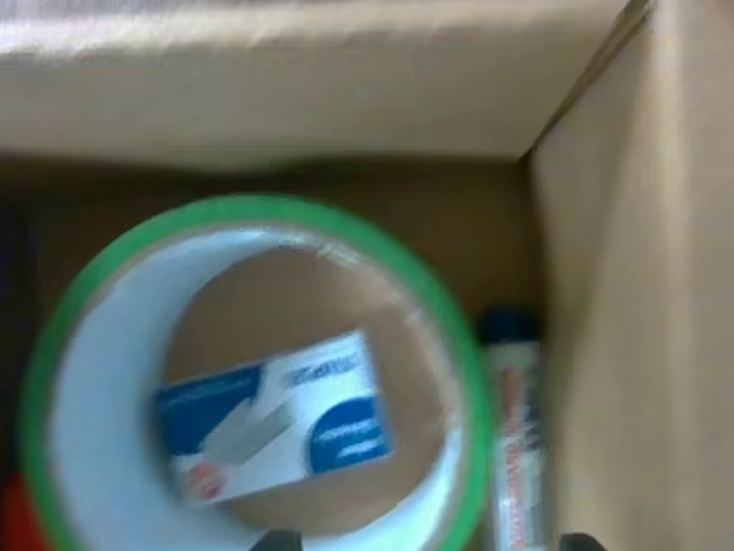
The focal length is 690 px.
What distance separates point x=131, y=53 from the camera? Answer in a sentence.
The camera is 3.2 in from point x=131, y=53.
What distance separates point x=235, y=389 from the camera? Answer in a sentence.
The camera is 6.5 in from point x=235, y=389.
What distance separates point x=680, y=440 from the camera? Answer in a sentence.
The camera is 3.0 in from point x=680, y=440.
